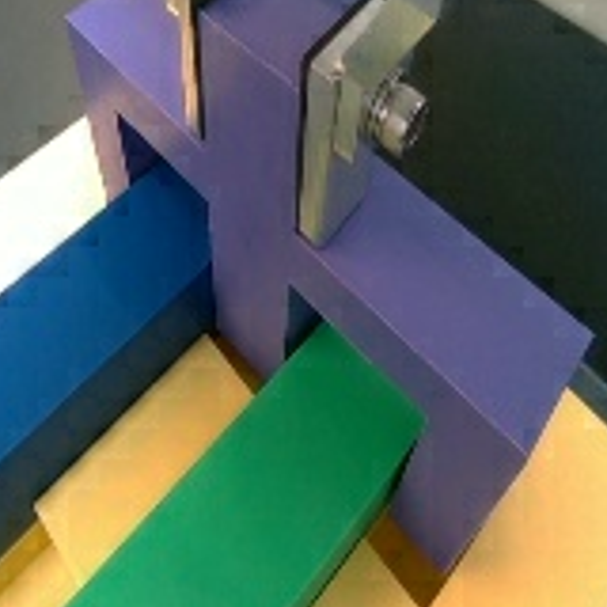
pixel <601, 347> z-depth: 27 cm
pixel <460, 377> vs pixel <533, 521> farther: pixel <533, 521>
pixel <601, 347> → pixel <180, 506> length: 20 cm
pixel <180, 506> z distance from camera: 15 cm
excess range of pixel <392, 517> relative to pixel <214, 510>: 4 cm
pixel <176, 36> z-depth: 17 cm
